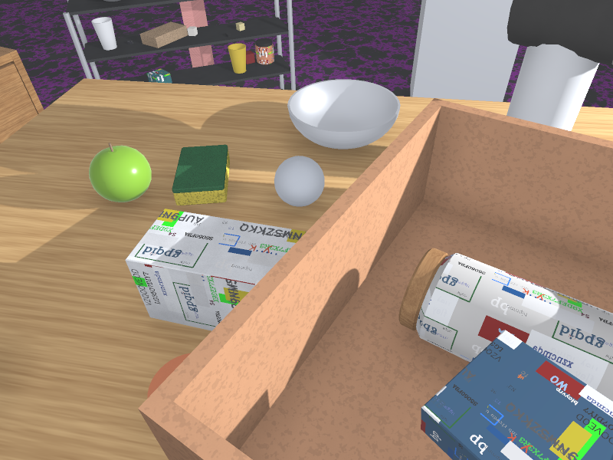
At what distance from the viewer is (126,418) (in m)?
0.336

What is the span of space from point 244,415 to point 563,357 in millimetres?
213

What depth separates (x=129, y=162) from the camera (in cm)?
49.4

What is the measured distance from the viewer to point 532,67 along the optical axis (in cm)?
45.0

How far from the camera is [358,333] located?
382 millimetres

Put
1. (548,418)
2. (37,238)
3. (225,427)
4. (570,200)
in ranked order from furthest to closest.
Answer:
(37,238), (570,200), (225,427), (548,418)

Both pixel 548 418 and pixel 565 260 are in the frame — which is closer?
pixel 548 418

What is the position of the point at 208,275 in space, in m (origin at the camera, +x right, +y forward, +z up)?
(-0.074, 0.338, -0.035)

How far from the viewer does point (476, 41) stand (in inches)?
84.54

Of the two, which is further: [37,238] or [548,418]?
[37,238]

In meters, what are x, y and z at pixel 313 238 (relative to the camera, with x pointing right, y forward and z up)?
(0.004, 0.301, -0.006)

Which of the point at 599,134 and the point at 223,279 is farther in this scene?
the point at 599,134

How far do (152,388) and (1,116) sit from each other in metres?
0.971

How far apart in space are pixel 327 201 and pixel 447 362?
231 millimetres

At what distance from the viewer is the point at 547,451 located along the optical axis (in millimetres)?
223

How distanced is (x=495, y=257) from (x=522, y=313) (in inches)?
5.72

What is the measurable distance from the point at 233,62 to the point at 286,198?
1.757 m

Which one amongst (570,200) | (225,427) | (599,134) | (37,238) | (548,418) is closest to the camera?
(548,418)

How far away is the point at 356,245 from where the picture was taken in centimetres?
37.0

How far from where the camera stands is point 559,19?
39.9 cm

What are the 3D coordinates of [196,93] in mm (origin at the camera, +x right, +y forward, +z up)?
(-182, 740, 226)

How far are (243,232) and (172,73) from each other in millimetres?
1968

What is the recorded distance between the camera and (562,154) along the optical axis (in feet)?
1.302
